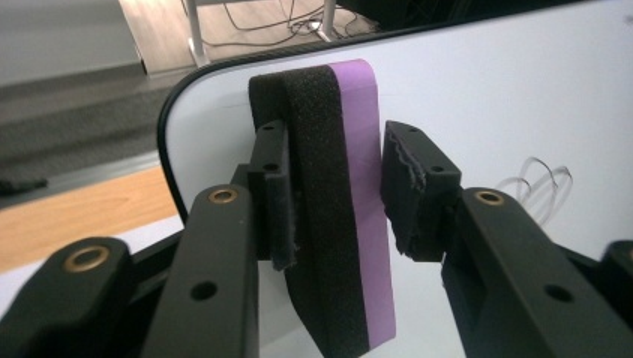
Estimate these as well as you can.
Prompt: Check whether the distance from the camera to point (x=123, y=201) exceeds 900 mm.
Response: No.

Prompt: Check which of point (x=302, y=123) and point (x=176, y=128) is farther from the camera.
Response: Point (x=176, y=128).

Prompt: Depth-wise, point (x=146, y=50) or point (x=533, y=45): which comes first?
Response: Point (x=533, y=45).

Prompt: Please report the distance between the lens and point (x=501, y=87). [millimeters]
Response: 206 mm.

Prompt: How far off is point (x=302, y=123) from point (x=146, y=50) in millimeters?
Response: 1787 mm.

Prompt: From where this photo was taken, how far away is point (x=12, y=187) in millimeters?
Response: 1105 mm.

